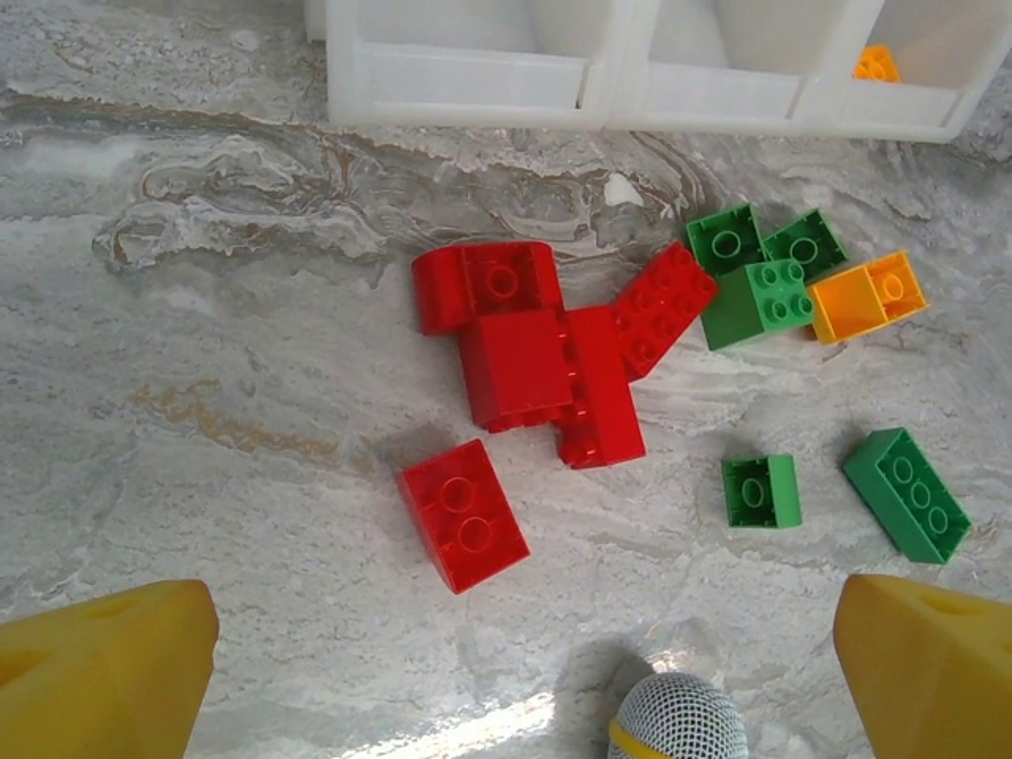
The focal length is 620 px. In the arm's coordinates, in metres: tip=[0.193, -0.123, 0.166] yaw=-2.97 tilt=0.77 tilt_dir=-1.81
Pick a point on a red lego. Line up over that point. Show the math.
Red lego: pixel (459, 506)
Going straight down, the gripper lands at: (376, 568)
Error right in the picture ≈ 0.026 m
Error up in the picture ≈ 0.023 m
Picture right, in the arm's axes = (cos(yaw), sin(yaw)) = (cos(-2.97), sin(-2.97)) = (-0.985, -0.171)
Picture up, in the arm's axes = (-sin(yaw), cos(yaw)) = (0.171, -0.985)
Move = error right × picture right + error up × picture up = 0.026 × (-0.985, -0.171) + 0.023 × (0.171, -0.985) = (-0.022, -0.027) m
New position = tip + move = (0.193, -0.123) + (-0.022, -0.027) = (0.171, -0.150) m
Length of the move = √((-0.022)² + (-0.027)²) = 0.035 m
Lined up to begin with (within 0.02 m)? 0.035 ≥ 0.02, so no
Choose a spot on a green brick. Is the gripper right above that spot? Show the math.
Green brick: pixel (887, 470)
Going straight down, the gripper lands at: (376, 568)
Error right in the picture ≈ 0.247 m
Error up in the picture ≈ 0.042 m
Picture right, in the arm's axes = (cos(yaw), sin(yaw)) = (cos(-2.97), sin(-2.97)) = (-0.985, -0.171)
Picture up, in the arm's axes = (-sin(yaw), cos(yaw)) = (0.171, -0.985)
Move = error right × picture right + error up × picture up = 0.247 × (-0.985, -0.171) + 0.042 × (0.171, -0.985) = (-0.236, -0.084) m
New position = tip + move = (0.193, -0.123) + (-0.236, -0.084) = (-0.043, -0.207) m
Length of the move = √((-0.236)² + (-0.084)²) = 0.251 m
Lined up (within 0.02 m)? 0.251 ≥ 0.02, so no
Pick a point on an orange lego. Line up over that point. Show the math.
Orange lego: pixel (870, 296)
Going straight down, the gripper lands at: (376, 568)
Error right in the picture ≈ 0.223 m
Error up in the picture ≈ 0.123 m
Picture right, in the arm's axes = (cos(yaw), sin(yaw)) = (cos(-2.97), sin(-2.97)) = (-0.985, -0.171)
Picture up, in the arm's axes = (-sin(yaw), cos(yaw)) = (0.171, -0.985)
Move = error right × picture right + error up × picture up = 0.223 × (-0.985, -0.171) + 0.123 × (0.171, -0.985) = (-0.199, -0.159) m
New position = tip + move = (0.193, -0.123) + (-0.199, -0.159) = (-0.006, -0.282) m
Length of the move = √((-0.199)² + (-0.159)²) = 0.255 m
Lined up to begin with (within 0.02 m)? 0.255 ≥ 0.02, so no
